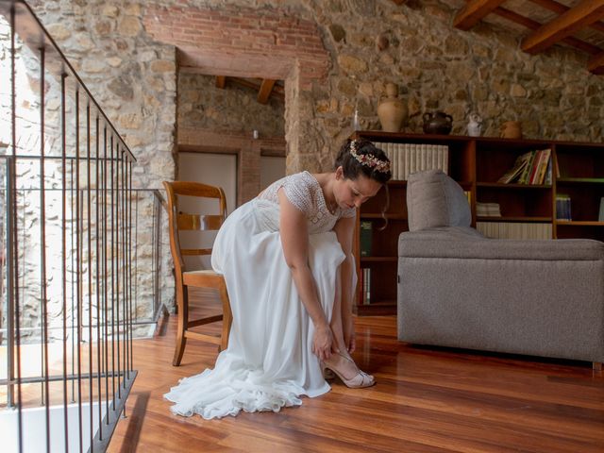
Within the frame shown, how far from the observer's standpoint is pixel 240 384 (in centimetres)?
176

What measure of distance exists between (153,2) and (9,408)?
328 centimetres

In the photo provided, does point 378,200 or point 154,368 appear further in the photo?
point 378,200

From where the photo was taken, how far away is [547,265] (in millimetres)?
2240

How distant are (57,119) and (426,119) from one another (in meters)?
3.12

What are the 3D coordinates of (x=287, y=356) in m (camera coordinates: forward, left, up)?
(1.80, 0.06, -0.51)

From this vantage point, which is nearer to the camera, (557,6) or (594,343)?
(594,343)

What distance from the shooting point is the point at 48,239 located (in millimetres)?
3736

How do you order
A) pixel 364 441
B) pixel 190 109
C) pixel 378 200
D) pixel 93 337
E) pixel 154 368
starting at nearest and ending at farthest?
1. pixel 364 441
2. pixel 154 368
3. pixel 93 337
4. pixel 378 200
5. pixel 190 109

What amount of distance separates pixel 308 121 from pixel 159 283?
1.87m

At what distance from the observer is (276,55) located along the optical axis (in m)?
4.01

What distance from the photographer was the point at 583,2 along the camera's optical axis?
12.1 feet

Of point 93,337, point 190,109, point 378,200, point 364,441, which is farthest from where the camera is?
point 190,109

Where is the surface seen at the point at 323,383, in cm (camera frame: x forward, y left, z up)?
(184, -8, -63)

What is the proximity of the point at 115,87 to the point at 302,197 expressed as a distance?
2.73 m

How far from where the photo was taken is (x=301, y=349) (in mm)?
1831

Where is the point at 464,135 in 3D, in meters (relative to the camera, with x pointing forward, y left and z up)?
(4.16, -1.46, 0.82)

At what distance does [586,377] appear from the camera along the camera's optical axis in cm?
208

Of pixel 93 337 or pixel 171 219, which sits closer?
pixel 171 219

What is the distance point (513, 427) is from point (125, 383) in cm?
133

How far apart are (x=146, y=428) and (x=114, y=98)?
3081 mm

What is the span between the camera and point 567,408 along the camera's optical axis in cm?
167

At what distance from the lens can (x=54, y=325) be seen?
12.5ft
